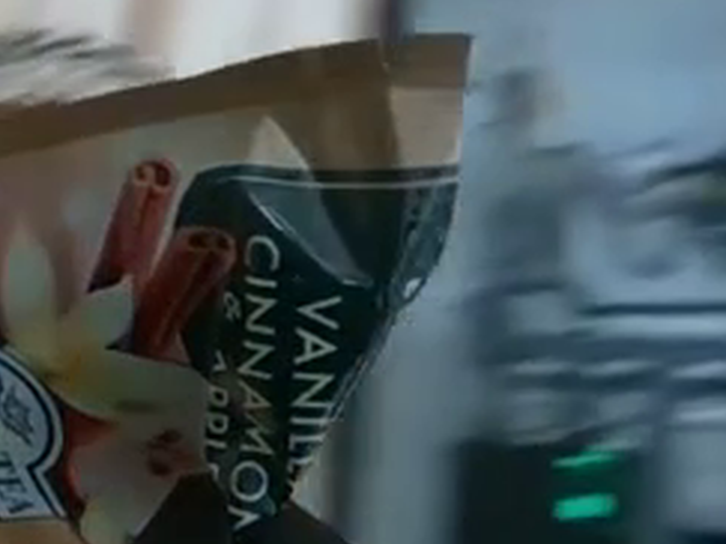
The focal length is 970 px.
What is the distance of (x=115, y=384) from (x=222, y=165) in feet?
0.091

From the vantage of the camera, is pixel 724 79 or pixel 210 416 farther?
pixel 724 79

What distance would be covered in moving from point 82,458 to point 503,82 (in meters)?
3.545

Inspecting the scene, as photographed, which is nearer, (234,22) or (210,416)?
(210,416)

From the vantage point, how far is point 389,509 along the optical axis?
2.509 metres

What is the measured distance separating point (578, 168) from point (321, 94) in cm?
340.1

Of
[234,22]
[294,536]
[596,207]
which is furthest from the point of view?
[596,207]

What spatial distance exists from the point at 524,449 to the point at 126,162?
9.682 feet

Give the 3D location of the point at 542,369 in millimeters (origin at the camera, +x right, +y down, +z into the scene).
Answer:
(531, 306, 3200)

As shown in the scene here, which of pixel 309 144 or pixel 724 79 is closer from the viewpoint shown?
pixel 309 144

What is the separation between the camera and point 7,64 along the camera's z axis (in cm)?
35.3

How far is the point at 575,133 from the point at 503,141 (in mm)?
223

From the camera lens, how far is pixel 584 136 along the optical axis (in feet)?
11.339

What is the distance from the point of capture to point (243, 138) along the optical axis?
9.6cm

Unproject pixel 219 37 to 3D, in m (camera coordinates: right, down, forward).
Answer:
(-0.072, -0.116, 0.486)

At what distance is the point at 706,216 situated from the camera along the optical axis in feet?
10.691

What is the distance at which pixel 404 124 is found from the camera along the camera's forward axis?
9.8 centimetres

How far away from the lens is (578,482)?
2.876 m

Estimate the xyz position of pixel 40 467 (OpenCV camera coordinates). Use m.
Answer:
(-0.038, 0.023, 0.110)

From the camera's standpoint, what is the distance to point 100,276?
99 millimetres

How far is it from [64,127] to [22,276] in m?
0.017

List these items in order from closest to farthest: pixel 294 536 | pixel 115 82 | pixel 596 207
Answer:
pixel 294 536
pixel 115 82
pixel 596 207

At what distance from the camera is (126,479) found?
110mm
